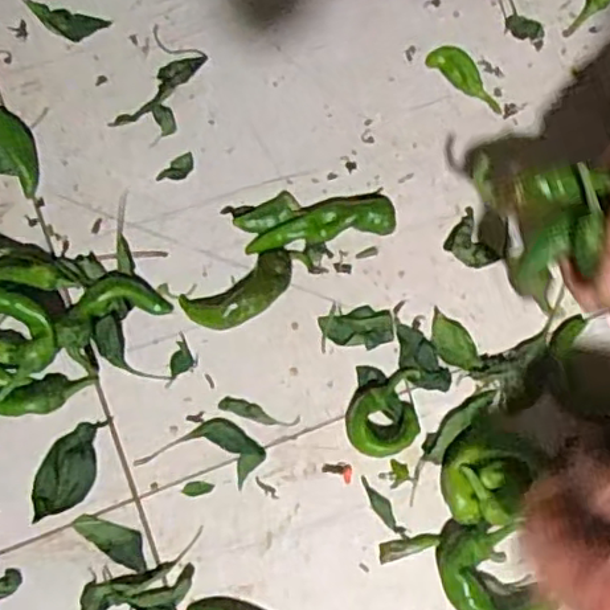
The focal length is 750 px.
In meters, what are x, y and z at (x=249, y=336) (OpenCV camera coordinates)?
(-0.033, 0.019, 0.440)

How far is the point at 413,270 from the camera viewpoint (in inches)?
17.75

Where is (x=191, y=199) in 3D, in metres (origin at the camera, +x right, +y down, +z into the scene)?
(-0.070, -0.065, 0.462)

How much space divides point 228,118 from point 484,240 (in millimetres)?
177

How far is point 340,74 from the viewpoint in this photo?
1.585 feet

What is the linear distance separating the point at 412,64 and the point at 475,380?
0.208 metres

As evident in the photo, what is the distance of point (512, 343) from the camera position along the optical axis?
1.433 ft

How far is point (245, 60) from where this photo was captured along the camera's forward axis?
0.486m

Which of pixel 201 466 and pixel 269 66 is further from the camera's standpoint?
pixel 269 66

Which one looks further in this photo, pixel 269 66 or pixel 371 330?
pixel 269 66

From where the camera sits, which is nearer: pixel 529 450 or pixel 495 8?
pixel 529 450

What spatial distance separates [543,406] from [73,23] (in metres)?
0.381

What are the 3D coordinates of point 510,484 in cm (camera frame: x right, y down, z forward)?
(11.2, 9.9, 40.7)

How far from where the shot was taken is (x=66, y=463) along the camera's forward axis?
0.419 metres

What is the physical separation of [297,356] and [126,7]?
26.0 cm

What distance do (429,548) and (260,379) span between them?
134 millimetres

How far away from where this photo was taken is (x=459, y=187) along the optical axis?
463mm

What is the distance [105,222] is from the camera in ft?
1.505

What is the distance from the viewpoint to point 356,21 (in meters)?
0.494

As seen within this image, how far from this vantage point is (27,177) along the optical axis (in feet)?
1.528

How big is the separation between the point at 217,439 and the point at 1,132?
234 millimetres
